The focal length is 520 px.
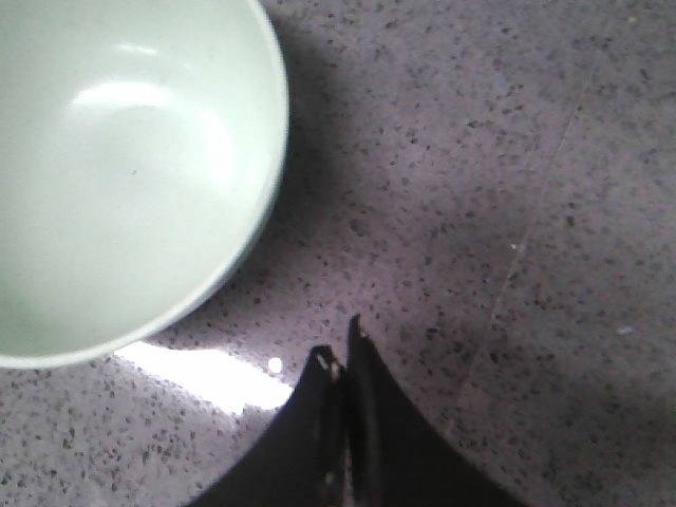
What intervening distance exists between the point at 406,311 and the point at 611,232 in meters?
0.08

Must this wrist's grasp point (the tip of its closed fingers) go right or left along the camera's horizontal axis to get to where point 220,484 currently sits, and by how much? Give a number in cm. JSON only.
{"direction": "left", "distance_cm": 1.7}

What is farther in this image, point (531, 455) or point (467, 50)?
point (467, 50)

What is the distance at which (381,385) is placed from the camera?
0.09m

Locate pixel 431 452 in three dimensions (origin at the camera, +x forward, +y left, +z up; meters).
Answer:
(0.072, -0.013, -0.029)

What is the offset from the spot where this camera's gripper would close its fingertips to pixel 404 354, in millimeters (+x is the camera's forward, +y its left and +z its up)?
(64, -21, -7)

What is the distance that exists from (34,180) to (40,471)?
0.336 feet

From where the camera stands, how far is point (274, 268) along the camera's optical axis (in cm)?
18.9

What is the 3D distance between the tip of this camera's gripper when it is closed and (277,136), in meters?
0.07

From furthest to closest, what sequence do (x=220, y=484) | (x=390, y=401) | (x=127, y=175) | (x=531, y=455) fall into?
(x=127, y=175)
(x=531, y=455)
(x=390, y=401)
(x=220, y=484)

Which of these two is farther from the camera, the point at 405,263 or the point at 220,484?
the point at 405,263

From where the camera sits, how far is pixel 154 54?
0.620ft

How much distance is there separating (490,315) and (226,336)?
0.09 m

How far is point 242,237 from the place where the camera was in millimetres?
132

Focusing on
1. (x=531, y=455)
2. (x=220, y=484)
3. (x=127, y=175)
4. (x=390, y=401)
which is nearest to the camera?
(x=220, y=484)

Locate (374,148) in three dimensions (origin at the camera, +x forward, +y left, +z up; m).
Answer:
(0.195, -0.015, 0.035)

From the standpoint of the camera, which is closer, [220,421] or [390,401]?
[390,401]

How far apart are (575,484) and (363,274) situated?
0.10m

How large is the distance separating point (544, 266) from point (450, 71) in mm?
80

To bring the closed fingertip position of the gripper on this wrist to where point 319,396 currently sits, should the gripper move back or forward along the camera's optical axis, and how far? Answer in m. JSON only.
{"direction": "back", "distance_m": 0.028}

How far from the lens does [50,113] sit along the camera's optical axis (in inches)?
7.49

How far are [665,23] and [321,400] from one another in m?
0.20

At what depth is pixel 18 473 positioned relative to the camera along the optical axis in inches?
7.21

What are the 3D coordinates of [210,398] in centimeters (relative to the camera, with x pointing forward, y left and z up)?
(18.3, 4.3, -5.5)

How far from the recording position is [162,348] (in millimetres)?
187

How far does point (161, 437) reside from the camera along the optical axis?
0.18 m

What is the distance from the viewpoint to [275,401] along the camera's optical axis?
0.18 m
